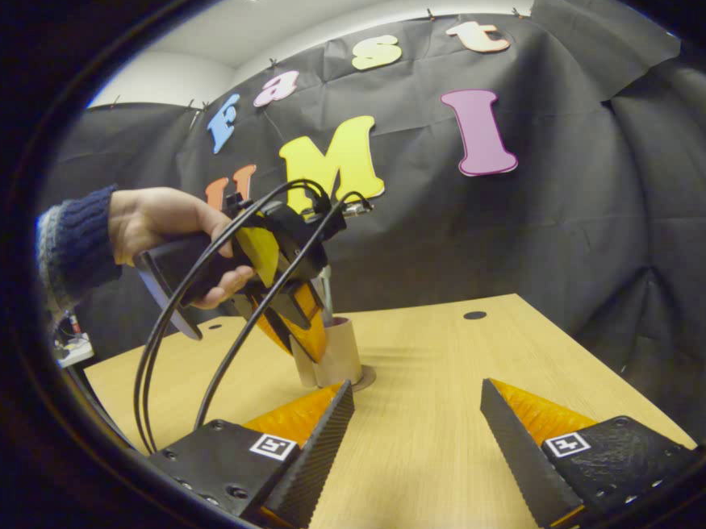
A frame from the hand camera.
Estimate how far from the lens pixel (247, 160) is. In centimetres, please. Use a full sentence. Seen from the camera, pixel (247, 160) lies at a depth of 87.0 centimetres.
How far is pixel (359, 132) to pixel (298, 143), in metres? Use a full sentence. The vector from pixel (359, 132) to pixel (298, 143) has a length of 0.229 metres.
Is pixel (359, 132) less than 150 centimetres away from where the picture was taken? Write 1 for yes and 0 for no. 1
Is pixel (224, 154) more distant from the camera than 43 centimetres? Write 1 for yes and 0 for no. 1
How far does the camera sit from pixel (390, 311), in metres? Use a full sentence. Pixel (390, 311) is at a depth of 0.716 metres.
